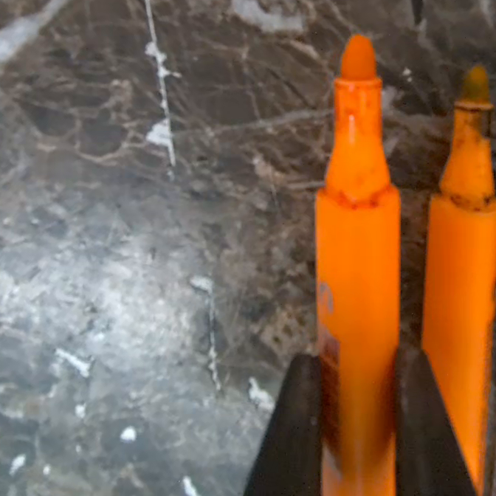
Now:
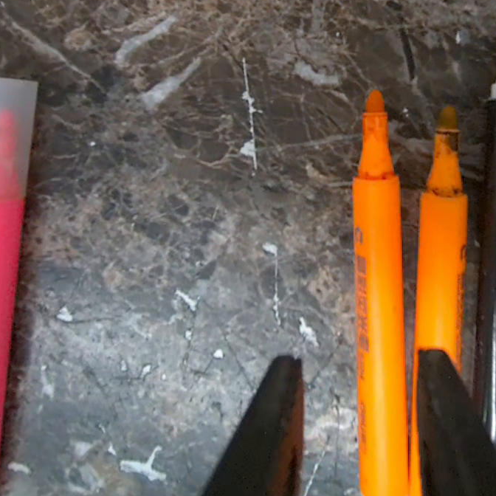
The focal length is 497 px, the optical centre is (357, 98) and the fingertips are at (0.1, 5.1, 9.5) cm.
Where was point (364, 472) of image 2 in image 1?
out of view
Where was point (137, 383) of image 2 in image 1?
[5, 482]
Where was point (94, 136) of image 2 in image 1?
out of view
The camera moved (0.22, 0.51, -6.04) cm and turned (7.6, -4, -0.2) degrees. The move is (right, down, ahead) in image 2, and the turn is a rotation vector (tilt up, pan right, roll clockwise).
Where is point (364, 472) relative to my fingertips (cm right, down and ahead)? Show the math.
Match in image 1: out of view, so can't triangulate
Depth by eye ≈ 15.5 cm
Right of the camera ≈ 0.2 cm
Down from the camera ≈ 10.9 cm
From the fingertips = (right, down, depth) − fingertips = (0.2, 10.9, 15.5) − (0.1, 5.1, 9.5) = (0.1, 5.8, 6.0) cm
Between the fingers? no
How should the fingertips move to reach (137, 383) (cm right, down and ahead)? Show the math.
Match in image 1: (5, 482)
Lens distortion: small
With the camera's turn undone = (5, 482) rotated by (-7.6, 4, 0.2) degrees = (15, 575)
Shift in y = 575 − 383 = 192 px
Pixels from centre = 575 − 98 = 477 px
Depth = (focal length × move down − pixels from centre × move ahead) / shift = (497 × 0.51 − 477 × (-6.04)) / 192 = (253.47 − (-2881.08)) / 192 = 3134.55 / 192 = 16.3 cm
Right of the camera ≈ -7.3 cm
Down from the camera ≈ 8.7 cm
From the fingertips = (right, down, depth) − fingertips = (-7.3, 8.7, 16.3) − (0.1, 5.1, 9.5) = (-7.4, 3.6, 6.8) cm
Between the fingers? no
